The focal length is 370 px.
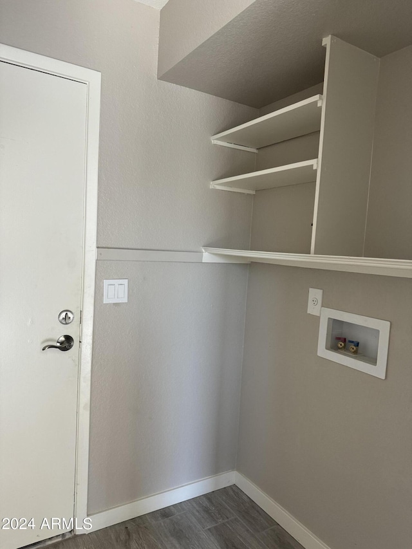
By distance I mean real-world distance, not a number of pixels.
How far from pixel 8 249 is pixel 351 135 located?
1.47 metres

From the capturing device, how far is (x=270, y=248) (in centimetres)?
212

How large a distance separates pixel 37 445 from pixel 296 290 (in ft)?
4.69

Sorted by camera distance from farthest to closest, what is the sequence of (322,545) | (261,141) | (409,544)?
(261,141) > (322,545) > (409,544)

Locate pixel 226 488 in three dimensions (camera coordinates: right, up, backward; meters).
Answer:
(0.13, -1.30, -2.26)

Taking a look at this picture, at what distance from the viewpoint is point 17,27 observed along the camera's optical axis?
4.92ft

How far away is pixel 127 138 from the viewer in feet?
5.88

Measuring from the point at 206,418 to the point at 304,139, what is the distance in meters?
1.64

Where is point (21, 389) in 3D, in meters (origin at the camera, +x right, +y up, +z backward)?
(-0.81, -0.50, -1.64)

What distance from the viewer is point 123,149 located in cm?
179

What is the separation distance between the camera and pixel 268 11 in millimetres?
1258

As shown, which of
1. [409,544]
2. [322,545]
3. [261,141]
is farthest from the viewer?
[261,141]

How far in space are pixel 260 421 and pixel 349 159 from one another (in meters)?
1.48

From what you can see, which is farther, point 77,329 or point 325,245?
point 77,329

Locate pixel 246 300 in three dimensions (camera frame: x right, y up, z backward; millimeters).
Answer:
(250, -161, -2279)

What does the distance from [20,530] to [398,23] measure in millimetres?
2569

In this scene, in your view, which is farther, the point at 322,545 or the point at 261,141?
the point at 261,141

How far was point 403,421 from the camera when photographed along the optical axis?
1.41m

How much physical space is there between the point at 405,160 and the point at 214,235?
1023 mm

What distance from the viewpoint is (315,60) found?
158cm

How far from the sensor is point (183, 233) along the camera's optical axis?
6.59 feet

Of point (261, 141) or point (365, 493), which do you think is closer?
point (365, 493)

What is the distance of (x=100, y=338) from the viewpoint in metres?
1.81
